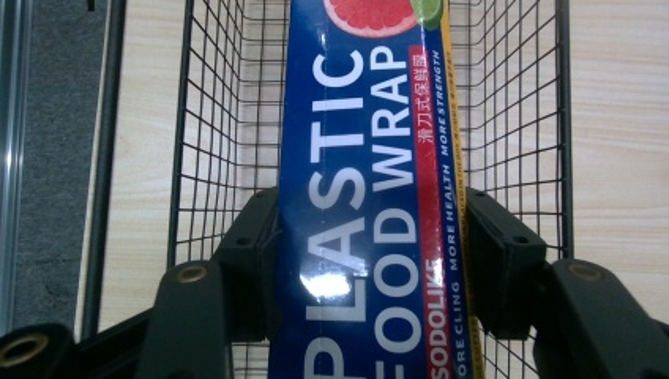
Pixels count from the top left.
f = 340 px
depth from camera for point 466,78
Maybe 20.7 cm.
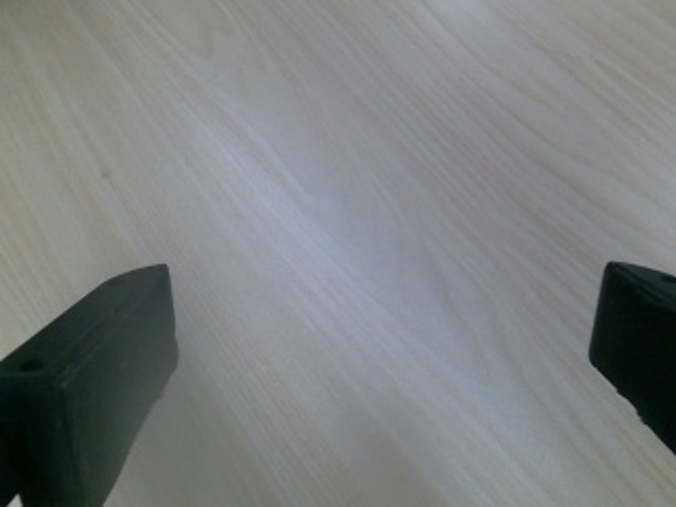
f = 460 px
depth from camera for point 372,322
Maybe 21.6 cm.
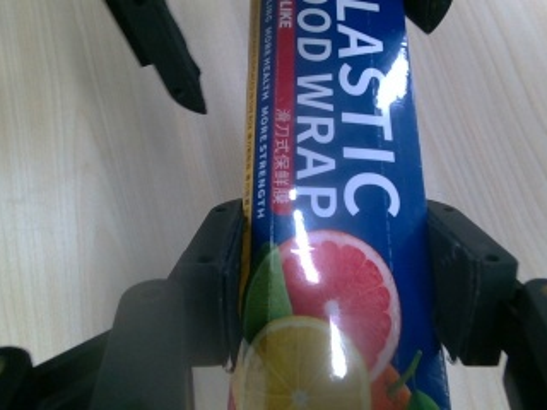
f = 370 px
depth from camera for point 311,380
Maybe 6.8 cm.
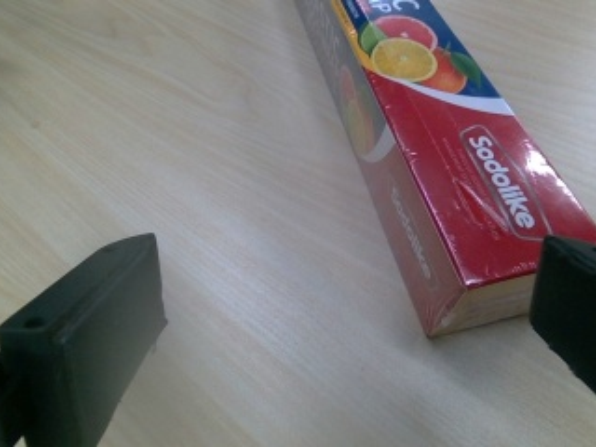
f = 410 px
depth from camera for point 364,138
Maybe 19.7 cm.
